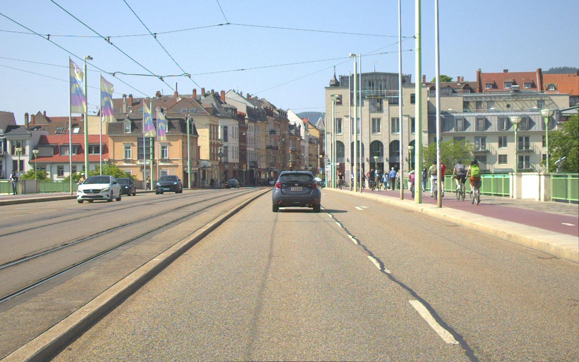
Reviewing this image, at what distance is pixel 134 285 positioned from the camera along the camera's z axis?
1218 cm

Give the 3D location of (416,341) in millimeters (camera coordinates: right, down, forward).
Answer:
(1123, 1423, 8994)

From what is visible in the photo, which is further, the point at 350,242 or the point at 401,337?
the point at 350,242

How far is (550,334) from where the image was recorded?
31.2 feet

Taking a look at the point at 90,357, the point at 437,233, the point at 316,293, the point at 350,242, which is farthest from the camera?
the point at 437,233

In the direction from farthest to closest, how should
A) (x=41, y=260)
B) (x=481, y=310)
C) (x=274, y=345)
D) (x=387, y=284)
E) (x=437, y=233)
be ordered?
(x=437, y=233)
(x=41, y=260)
(x=387, y=284)
(x=481, y=310)
(x=274, y=345)

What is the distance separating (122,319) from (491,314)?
3799 mm

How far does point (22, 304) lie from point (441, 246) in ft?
36.0

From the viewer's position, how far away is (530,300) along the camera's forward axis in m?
12.0

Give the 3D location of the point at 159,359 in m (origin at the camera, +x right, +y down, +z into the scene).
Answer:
(-1.00, 1.41, 8.06)

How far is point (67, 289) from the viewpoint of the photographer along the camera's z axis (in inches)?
472

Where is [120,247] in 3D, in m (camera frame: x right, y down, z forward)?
(-3.00, 1.24, 18.55)

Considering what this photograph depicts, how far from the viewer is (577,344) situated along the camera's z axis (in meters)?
8.99

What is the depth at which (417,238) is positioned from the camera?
22.0m

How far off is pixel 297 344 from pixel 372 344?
0.66m

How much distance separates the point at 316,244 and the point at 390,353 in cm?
1181

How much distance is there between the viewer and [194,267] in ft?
50.4

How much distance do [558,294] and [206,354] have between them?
232 inches

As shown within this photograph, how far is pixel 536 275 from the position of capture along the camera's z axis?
48.5 ft

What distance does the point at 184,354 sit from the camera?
8323 mm

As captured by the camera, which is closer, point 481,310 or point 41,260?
point 481,310

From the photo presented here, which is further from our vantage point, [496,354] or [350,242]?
[350,242]

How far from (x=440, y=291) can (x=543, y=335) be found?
127 inches
